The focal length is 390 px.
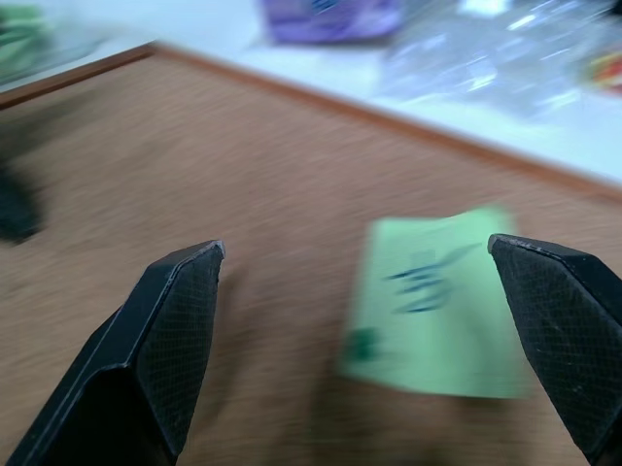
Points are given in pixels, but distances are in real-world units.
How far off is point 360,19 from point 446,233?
0.24 metres

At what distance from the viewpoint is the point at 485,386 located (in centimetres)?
11.8

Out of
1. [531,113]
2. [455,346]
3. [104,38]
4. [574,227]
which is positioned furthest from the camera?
[104,38]

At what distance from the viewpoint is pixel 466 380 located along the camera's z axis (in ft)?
0.39

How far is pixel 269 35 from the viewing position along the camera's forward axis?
13.63 inches

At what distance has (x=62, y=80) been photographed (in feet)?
0.87

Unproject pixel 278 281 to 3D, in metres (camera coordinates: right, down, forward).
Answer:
(-0.011, 0.019, 0.148)

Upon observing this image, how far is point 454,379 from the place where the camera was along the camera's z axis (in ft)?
0.39

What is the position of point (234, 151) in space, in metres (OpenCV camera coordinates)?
(-0.040, -0.045, 0.214)

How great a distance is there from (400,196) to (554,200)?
8.0 centimetres

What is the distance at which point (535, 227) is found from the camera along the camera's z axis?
0.18m

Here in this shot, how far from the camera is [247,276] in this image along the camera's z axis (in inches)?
5.85

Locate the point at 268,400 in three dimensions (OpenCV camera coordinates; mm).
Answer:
(-11, 50, 114)

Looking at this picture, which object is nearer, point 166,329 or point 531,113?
point 166,329

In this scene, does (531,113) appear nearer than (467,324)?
No

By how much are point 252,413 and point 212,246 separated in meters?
0.05

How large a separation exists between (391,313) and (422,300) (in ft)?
0.04

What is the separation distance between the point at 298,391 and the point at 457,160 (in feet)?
0.53

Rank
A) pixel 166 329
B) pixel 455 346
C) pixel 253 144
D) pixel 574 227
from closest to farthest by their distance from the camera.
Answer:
pixel 166 329 → pixel 455 346 → pixel 574 227 → pixel 253 144

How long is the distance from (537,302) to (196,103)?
0.771ft

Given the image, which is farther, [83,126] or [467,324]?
[83,126]

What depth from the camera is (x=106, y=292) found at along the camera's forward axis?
14.0 cm

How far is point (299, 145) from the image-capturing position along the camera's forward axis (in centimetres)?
22.2
